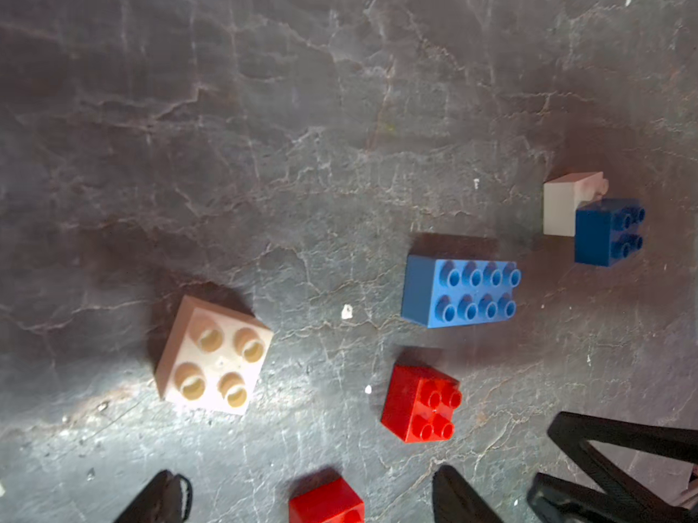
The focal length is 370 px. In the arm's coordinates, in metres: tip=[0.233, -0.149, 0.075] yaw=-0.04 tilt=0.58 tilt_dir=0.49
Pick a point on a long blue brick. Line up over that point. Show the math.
Long blue brick: pixel (456, 292)
Going straight down, the gripper lands at: (247, 409)
Gap right in the picture ~ 0.112 m
Gap up in the picture ~ 0.028 m
Picture right, in the arm's axes = (cos(yaw), sin(yaw)) = (cos(-0.04), sin(-0.04)) = (0.999, -0.040)
Picture up, in the arm's axes = (-sin(yaw), cos(yaw)) = (0.040, 0.999)
Move = gap right * picture right + gap up * picture up = 0.112 * (0.999, -0.040) + 0.028 * (0.040, 0.999) = (0.113, 0.023) m
Target = tip + move = (0.233, -0.149) + (0.113, 0.023) = (0.346, -0.126) m
Distance to move = sqrt(0.113**2 + 0.023**2) = 0.115 m
Lined up before moving (within 0.02 m)? 0.115 >= 0.02, so no
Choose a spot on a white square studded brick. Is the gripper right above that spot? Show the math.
White square studded brick: pixel (209, 366)
Going straight down, the gripper lands at: (247, 409)
Gap right in the picture ~ -0.012 m
Gap up in the picture ~ 0.017 m
Picture right, in the arm's axes = (cos(yaw), sin(yaw)) = (cos(-0.04), sin(-0.04)) = (0.999, -0.040)
Picture up, in the arm's axes = (-sin(yaw), cos(yaw)) = (0.040, 0.999)
Move = gap right * picture right + gap up * picture up = -0.012 * (0.999, -0.040) + 0.017 * (0.040, 0.999) = (-0.011, 0.017) m
Target = tip + move = (0.233, -0.149) + (-0.011, 0.017) = (0.222, -0.132) m
Distance to move = sqrt((-0.011)**2 + 0.017**2) = 0.02025 m
Lined up (within 0.02 m)? 0.02025 >= 0.02, so no
